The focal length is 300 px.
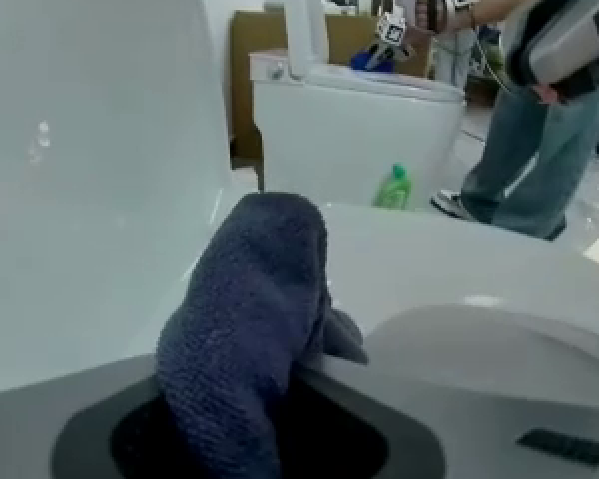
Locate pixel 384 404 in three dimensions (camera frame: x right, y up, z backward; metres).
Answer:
(0.023, -0.043, -0.076)

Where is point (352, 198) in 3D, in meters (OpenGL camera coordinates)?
(0.177, 0.134, -0.998)

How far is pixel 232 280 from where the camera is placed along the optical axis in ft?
0.279

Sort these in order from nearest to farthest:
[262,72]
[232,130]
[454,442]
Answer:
[454,442]
[262,72]
[232,130]

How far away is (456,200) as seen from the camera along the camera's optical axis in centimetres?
121.9

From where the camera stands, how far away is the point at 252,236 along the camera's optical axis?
95mm

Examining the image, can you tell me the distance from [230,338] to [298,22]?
861mm

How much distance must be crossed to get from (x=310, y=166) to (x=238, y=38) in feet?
2.112

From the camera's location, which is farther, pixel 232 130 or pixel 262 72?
pixel 232 130

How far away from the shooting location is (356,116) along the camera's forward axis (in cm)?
82.8

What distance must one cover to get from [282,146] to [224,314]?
0.912 metres

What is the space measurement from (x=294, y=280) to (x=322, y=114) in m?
0.840

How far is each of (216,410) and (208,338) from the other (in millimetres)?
19

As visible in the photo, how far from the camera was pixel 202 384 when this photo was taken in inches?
2.78

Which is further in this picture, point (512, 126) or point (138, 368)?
point (512, 126)

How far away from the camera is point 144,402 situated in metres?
0.065

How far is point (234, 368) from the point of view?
7.4 cm

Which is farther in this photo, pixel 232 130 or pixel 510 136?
pixel 232 130

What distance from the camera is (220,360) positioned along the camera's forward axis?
7.4 centimetres

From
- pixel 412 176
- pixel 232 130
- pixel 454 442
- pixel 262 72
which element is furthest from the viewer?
pixel 232 130

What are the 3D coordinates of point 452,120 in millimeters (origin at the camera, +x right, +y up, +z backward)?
(469, 342, -838)

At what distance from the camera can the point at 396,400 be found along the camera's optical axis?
7.6 centimetres

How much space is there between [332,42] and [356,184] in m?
0.593
